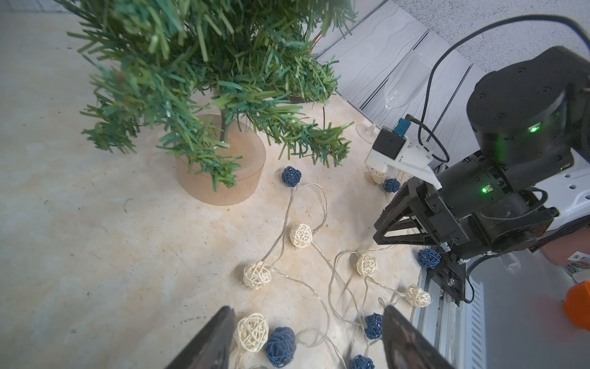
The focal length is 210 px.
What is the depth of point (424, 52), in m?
0.53
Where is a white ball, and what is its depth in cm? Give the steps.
Location: (300, 235)
Opposite edges: (289, 235), (312, 235)
Apparent size = 312 - 289 = 23 px
Physical size ≈ 2.9 cm
Depth = focal length * physical size / apparent size = 210 * 2.9 / 23 = 26.5 cm
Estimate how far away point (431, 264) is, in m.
0.35
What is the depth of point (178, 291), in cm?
20.0
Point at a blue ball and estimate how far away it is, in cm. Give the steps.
Location: (281, 346)
Opposite edges: (267, 343), (295, 350)
Apparent size = sqrt((295 - 267)^2 + (350 - 343)^2) = 29 px
Physical size ≈ 2.7 cm
Depth = focal length * physical size / apparent size = 210 * 2.7 / 29 = 19.6 cm
